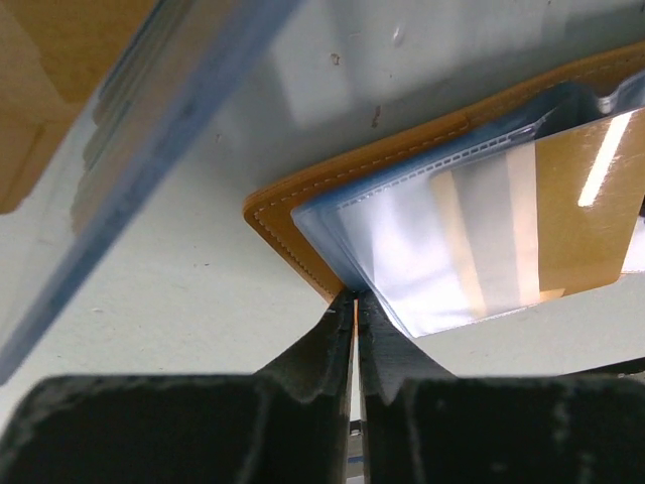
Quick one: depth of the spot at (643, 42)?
Looks like 8.7 cm.
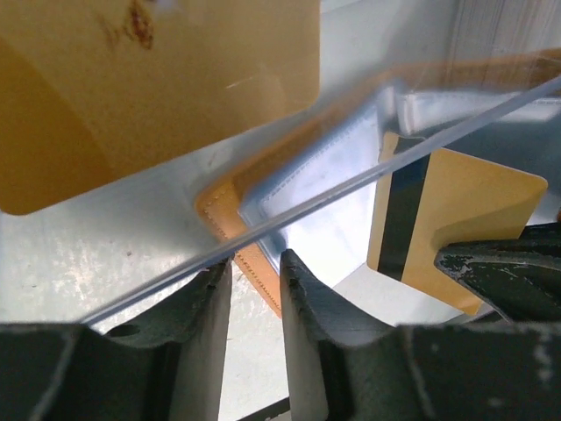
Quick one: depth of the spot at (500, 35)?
Looks like 15.1 cm.
